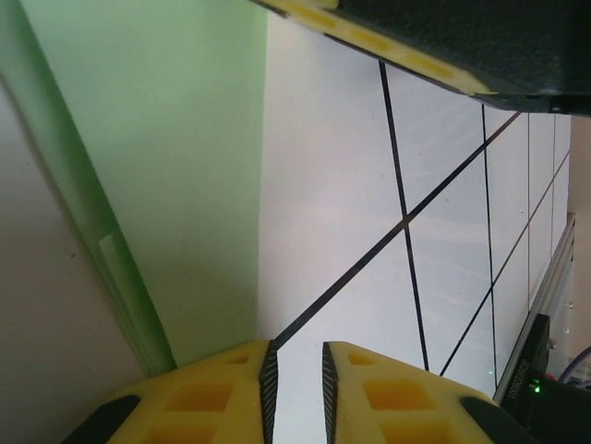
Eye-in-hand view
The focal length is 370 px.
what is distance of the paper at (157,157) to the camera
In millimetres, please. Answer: 73
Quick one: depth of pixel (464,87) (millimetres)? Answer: 64
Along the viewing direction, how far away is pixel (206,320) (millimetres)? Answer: 86
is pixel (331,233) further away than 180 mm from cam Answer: no
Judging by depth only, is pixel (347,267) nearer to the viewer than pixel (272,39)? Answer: no
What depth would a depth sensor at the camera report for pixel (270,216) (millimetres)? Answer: 97
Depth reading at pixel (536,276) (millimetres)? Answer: 360
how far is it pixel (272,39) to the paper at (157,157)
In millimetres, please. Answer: 44
